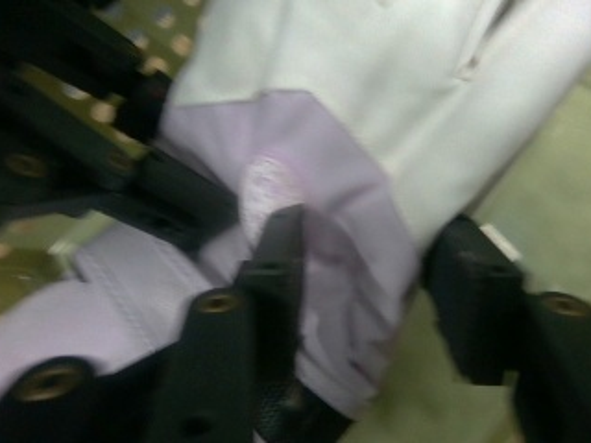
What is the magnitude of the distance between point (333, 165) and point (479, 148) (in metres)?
0.032

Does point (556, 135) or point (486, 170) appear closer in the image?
point (486, 170)

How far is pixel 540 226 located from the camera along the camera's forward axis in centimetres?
15.4

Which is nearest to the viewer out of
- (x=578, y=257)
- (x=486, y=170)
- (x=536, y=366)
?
(x=536, y=366)

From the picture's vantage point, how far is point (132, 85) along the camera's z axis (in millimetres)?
137

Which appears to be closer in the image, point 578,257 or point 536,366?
point 536,366

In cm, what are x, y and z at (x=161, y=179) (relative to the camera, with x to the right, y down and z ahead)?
(-3.0, -0.9, 9.3)

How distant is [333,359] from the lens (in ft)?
0.318

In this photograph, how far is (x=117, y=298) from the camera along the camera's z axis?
0.103 metres

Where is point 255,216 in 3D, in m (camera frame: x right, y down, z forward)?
(-0.009, -0.001, 0.099)

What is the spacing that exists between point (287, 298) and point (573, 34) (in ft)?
0.236

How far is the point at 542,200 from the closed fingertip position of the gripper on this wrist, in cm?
9.6

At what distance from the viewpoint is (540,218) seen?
0.507ft

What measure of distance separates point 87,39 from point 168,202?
50mm

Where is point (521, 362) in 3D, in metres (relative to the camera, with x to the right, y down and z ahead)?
(0.041, 0.026, 0.069)

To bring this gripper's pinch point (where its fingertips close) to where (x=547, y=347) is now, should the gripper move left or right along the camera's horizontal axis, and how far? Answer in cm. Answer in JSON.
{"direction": "right", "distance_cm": 2.1}

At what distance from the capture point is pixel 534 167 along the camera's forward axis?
16.2cm

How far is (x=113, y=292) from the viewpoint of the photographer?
10.3cm

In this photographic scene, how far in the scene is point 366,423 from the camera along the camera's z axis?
145 millimetres

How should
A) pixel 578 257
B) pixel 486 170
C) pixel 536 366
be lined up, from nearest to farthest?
pixel 536 366 < pixel 486 170 < pixel 578 257

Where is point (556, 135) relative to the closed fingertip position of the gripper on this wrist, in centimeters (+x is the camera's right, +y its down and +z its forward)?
(9.6, -4.4, 5.3)

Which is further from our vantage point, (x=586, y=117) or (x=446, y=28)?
(x=586, y=117)

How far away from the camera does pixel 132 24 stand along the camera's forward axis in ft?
0.557

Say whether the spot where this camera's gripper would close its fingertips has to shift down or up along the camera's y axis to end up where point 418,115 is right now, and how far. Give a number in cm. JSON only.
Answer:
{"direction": "up", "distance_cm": 2.9}

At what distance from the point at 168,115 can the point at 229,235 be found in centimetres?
3.7

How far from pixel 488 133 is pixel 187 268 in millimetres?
82

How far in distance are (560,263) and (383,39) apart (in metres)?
0.119
